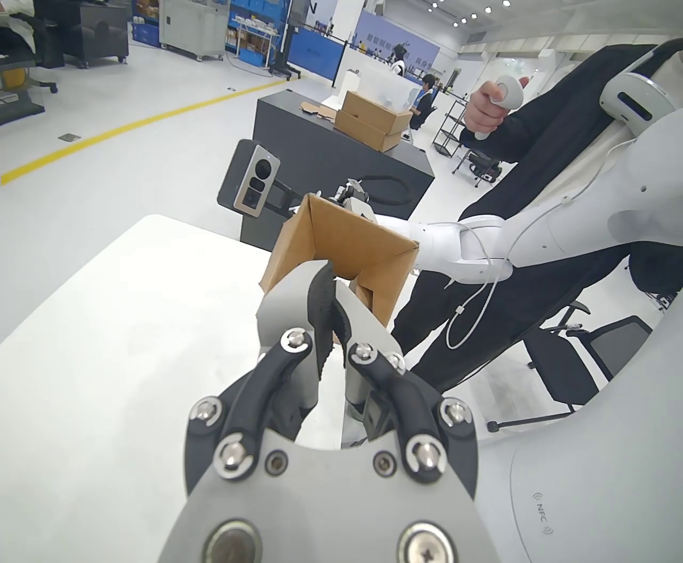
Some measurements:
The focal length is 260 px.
Input: Is the separation between the spot at pixel x=505, y=143 and the camera under 100 centimetres?
Output: Yes.
Input: Work out whether the spot at pixel x=321, y=72 or the spot at pixel x=106, y=38 is the more distant one.
Output: The spot at pixel x=321, y=72.
Input: So how far is the spot at pixel x=62, y=379 from the spot at pixel x=102, y=259? Round it.
Output: 26 centimetres.
Input: Identify the one closer to the camera: the spot at pixel x=102, y=259 or the spot at pixel x=62, y=379.
Output: The spot at pixel x=62, y=379.
Input: Where along the depth axis is the spot at pixel x=204, y=98, counting from the camera? Round it.
Output: 305 centimetres.
Input: How far back from the lens is the spot at pixel x=234, y=341? Round it.
Output: 51 centimetres.
